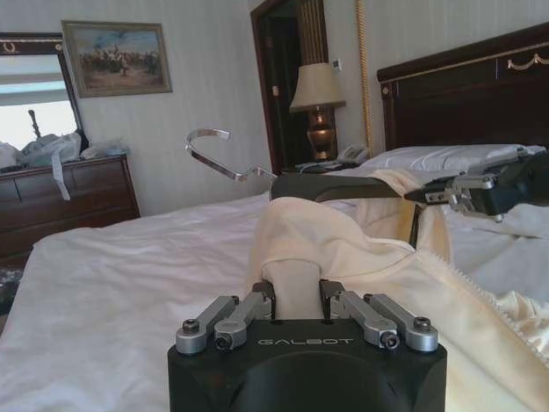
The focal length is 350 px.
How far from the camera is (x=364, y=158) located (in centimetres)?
242.9

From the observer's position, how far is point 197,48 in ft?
11.311

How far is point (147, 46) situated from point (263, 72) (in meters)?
1.172

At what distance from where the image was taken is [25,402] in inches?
18.02

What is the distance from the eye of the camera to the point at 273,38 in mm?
3665

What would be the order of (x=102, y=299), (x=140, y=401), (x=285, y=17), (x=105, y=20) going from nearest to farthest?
(x=140, y=401)
(x=102, y=299)
(x=105, y=20)
(x=285, y=17)

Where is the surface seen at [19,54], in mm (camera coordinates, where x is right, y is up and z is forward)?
(-1996, 1184, 2717)

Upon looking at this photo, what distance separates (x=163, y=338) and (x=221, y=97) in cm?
338.3

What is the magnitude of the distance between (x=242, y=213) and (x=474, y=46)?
4.791 ft

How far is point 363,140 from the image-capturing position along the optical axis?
2.673m

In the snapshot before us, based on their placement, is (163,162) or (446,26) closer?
(446,26)

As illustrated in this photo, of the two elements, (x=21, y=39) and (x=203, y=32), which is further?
(x=203, y=32)

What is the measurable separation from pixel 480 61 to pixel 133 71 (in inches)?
109.57

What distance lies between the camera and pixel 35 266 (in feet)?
3.440

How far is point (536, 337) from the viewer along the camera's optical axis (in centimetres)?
41.4

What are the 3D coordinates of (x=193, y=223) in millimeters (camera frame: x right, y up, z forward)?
(-312, -68, 1341)

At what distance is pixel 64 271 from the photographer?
3.137 feet

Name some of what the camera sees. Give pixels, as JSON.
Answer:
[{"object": "clothes", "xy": [345, 249]}]
